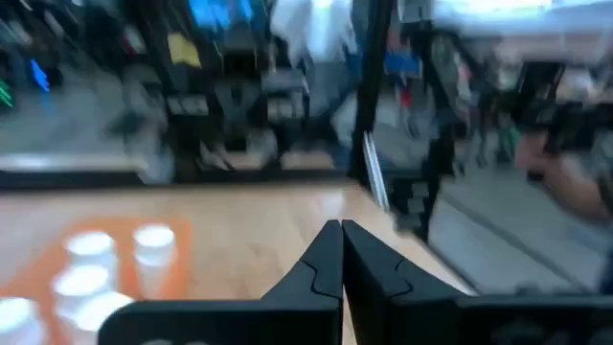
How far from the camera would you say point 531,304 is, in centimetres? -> Approximately 3.4 cm
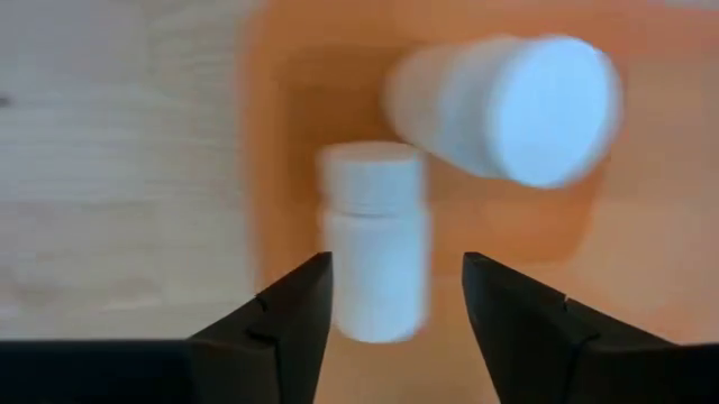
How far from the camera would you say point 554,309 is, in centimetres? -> Approximately 6.9 cm
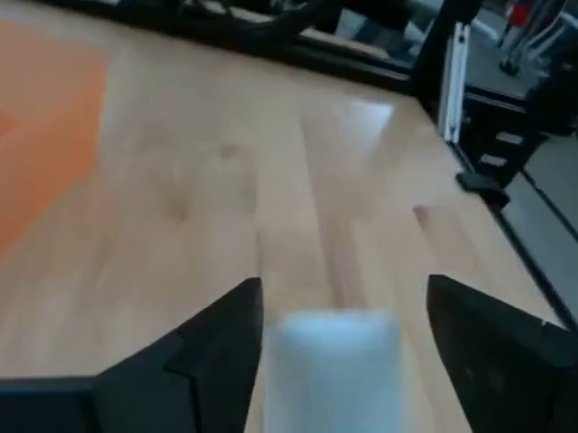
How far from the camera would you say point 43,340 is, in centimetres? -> Approximately 18.6 cm
